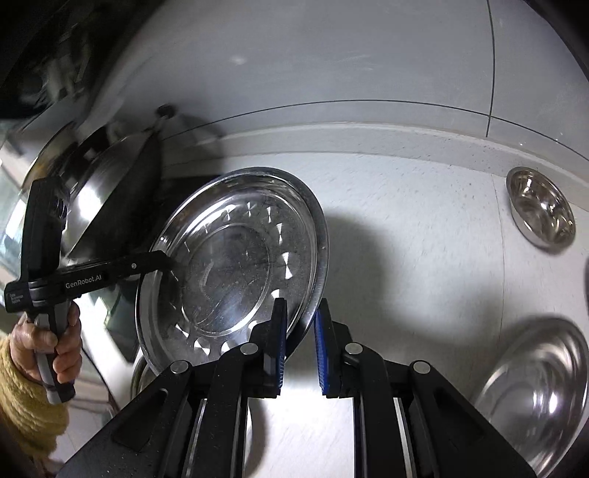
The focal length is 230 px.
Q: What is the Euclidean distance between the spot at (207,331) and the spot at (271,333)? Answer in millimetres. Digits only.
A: 88
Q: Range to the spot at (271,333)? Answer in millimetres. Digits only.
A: 90
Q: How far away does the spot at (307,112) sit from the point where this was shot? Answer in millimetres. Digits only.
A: 347
